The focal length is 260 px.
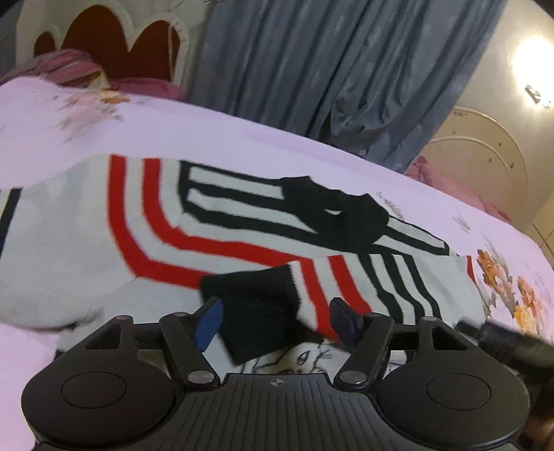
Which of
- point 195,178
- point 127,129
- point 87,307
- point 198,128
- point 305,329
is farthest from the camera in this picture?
point 198,128

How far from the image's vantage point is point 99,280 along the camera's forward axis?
0.15 metres

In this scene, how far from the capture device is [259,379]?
0.06m

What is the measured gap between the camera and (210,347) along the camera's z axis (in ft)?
0.52

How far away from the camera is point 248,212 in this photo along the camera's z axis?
0.844 ft

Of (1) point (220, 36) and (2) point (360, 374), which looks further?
(1) point (220, 36)

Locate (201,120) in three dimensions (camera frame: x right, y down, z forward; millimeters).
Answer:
(-125, -195, 380)

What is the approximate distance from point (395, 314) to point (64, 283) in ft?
0.89

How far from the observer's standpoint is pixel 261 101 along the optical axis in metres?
1.28

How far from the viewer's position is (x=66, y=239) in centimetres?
15.7

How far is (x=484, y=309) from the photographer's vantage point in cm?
28.6

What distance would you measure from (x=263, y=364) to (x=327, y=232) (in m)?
0.16

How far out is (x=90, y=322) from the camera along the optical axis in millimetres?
133

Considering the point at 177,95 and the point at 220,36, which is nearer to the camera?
the point at 220,36

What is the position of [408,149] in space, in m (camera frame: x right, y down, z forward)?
(0.738, -0.507, 1.259)

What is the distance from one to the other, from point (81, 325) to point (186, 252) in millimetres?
103

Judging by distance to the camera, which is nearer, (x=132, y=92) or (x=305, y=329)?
(x=305, y=329)

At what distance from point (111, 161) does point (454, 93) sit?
1.58 metres

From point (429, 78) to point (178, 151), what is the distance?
142.2 centimetres

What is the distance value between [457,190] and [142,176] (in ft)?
6.04

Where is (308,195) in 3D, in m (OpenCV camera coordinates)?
(0.038, -0.053, 0.308)

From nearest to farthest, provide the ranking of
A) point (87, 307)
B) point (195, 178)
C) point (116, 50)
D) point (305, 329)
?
point (87, 307)
point (305, 329)
point (195, 178)
point (116, 50)

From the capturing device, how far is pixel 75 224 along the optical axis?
0.548ft
